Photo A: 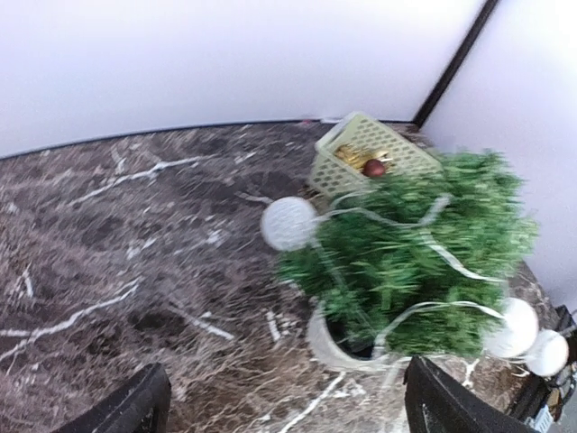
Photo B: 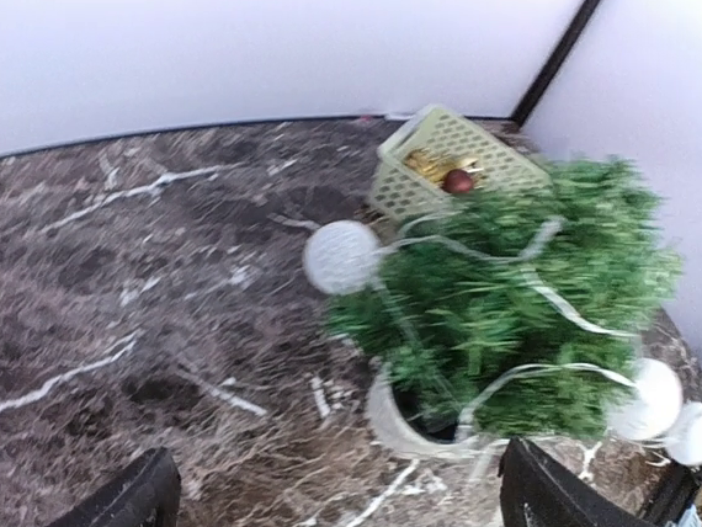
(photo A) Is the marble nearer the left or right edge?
left

